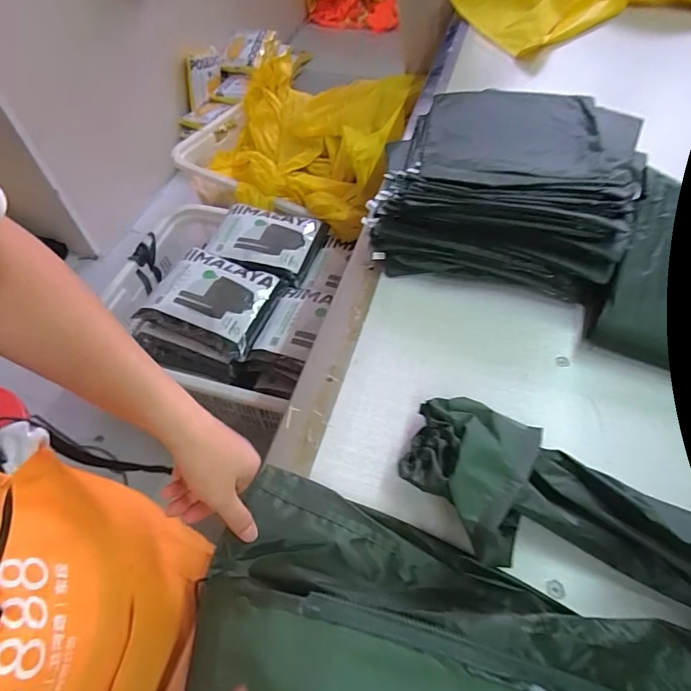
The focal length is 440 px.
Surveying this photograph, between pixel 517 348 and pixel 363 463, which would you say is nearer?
pixel 363 463

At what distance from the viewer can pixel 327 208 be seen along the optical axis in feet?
3.885

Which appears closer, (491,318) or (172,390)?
(172,390)

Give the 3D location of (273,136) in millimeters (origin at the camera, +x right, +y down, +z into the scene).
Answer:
(-271, -784, 1663)

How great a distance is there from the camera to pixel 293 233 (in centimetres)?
119.3

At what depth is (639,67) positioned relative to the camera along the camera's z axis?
1128mm

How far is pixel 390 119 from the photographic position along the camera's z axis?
1.235 meters

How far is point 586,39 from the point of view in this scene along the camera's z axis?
3.351ft

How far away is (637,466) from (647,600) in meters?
0.121

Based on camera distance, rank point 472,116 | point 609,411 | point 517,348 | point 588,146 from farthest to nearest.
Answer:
point 472,116 > point 588,146 > point 517,348 > point 609,411

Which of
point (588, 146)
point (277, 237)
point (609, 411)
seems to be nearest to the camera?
point (609, 411)

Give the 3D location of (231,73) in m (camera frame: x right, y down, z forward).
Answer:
(-0.544, -1.291, 2.111)

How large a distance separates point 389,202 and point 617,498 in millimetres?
425

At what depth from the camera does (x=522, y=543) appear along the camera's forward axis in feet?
1.309

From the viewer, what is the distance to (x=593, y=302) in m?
0.538

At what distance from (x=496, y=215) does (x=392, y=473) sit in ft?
1.138

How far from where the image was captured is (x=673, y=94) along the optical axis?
1.205 m

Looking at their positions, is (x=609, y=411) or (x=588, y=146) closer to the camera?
(x=609, y=411)

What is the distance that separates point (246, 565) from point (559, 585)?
272 mm

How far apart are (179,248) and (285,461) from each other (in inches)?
44.15

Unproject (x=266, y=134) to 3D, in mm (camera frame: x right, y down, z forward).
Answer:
(-292, -777, 1638)

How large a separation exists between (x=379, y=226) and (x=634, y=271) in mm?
314

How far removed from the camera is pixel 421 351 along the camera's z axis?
53.0cm
